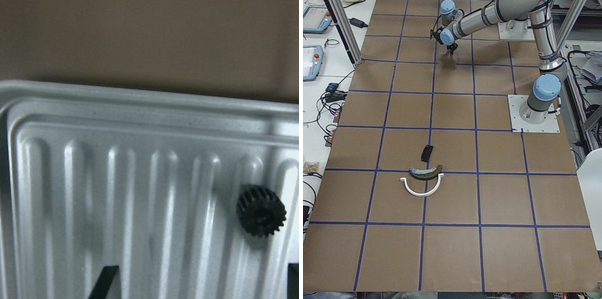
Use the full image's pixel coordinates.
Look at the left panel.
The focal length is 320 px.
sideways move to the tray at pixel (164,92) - left 1.9 cm
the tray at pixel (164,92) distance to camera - 14.6 cm
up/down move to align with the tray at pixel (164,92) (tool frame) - up 9.0 cm
